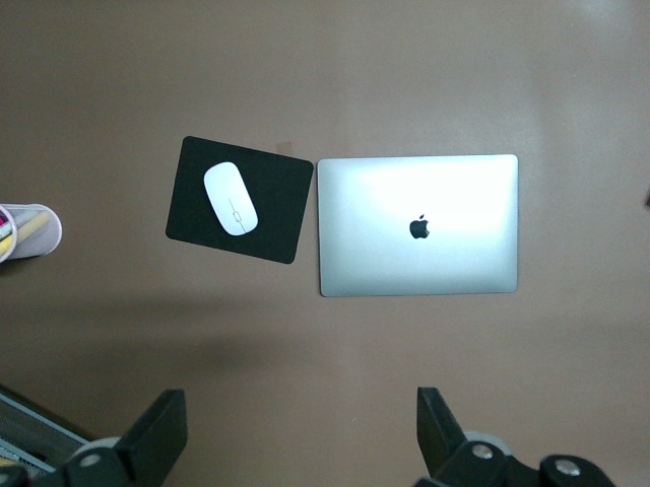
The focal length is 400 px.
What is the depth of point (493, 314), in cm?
61.5
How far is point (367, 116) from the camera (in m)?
0.60
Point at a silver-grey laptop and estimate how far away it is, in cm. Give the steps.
Position in the image: (411, 225)
Opposite edges: (319, 227), (517, 223)
Span in pixels = √((517 - 319)² + (227 - 223)²) = 198 px
True span ≈ 30.3 cm
Depth = focal length × true span / span in pixels = 400 × 30.3 / 198 = 61.2 cm
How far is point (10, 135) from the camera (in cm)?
61.3
